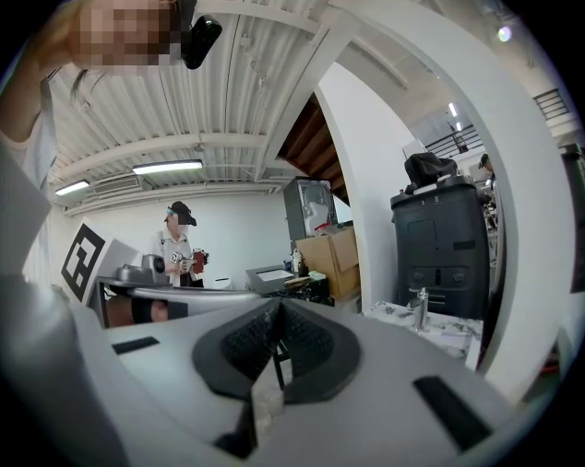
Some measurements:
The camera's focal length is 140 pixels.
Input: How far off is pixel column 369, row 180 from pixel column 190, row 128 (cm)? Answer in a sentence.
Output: Between pixel column 190, row 128 and pixel column 369, row 180, the distance is 230.7cm.
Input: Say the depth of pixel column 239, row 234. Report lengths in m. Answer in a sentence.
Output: Pixel column 239, row 234 lies at roughly 3.057m from the camera.
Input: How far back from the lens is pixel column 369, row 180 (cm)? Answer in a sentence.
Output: The estimated depth of pixel column 369, row 180 from the camera is 96.4cm.
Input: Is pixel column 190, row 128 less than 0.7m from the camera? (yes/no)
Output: no
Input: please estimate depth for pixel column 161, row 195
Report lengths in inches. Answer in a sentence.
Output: From the viewpoint of this photo, pixel column 161, row 195 is 87.0in away.
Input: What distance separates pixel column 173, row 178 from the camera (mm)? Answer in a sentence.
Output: Seen from the camera, pixel column 173, row 178 lies at a depth of 2367mm.
